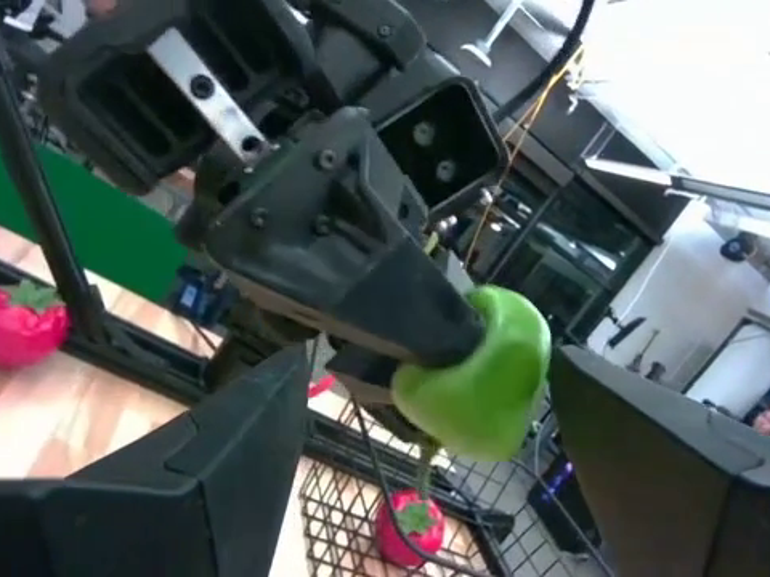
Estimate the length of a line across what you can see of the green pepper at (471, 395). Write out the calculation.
Real span ≈ 3.4 cm
Edges: (432, 438), (545, 318)
Apparent span = √((545 − 432)² + (438 − 318)²) = 165 px
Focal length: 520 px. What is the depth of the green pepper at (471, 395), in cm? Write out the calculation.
Depth = focal length × real span / apparent span = 520 × 3.4 / 165 = 10.7 cm
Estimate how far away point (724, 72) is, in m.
3.36
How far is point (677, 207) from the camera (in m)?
4.77
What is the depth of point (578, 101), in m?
4.71
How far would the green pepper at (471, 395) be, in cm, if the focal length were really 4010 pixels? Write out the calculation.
Depth = focal length × real span / apparent span = 4010 × 3.4 / 165 = 82.6 cm
